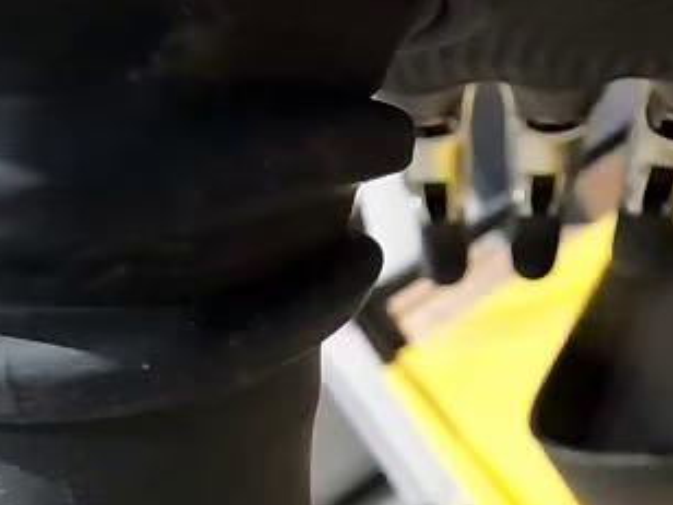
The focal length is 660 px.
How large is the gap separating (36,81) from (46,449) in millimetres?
29

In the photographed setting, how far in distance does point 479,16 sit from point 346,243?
0.029m

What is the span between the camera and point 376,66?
0.207 feet

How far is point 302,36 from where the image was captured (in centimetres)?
5.6

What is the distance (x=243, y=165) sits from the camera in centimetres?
5.3

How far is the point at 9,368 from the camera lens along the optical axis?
0.054m

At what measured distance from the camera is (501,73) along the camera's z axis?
99 millimetres

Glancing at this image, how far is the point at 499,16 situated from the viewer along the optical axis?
0.277 feet

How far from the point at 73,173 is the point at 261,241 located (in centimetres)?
1.5

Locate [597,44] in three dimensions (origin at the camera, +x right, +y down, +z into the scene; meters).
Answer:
(0.035, -0.027, 0.088)

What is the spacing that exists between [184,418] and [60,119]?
0.025m

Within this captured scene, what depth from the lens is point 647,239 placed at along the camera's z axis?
144mm

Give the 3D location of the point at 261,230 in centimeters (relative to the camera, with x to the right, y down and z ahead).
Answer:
(-0.6, -0.2, 5.7)

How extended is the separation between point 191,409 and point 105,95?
2.6 cm

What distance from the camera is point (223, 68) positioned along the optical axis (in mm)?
53

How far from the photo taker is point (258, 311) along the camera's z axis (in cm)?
5.8

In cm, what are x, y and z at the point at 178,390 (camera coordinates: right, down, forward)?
(-1.2, 1.1, 5.5)
